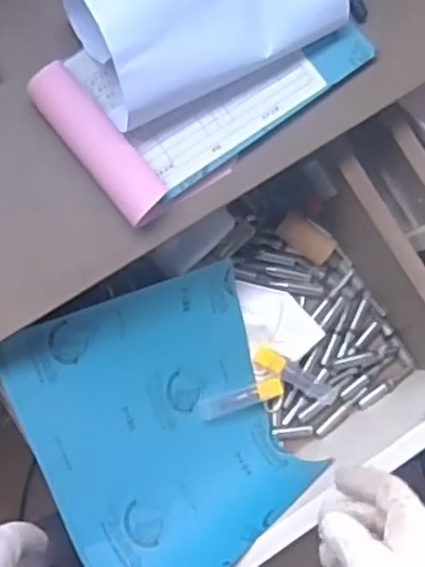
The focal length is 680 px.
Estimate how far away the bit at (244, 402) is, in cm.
66.6
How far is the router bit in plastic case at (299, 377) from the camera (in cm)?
68.5
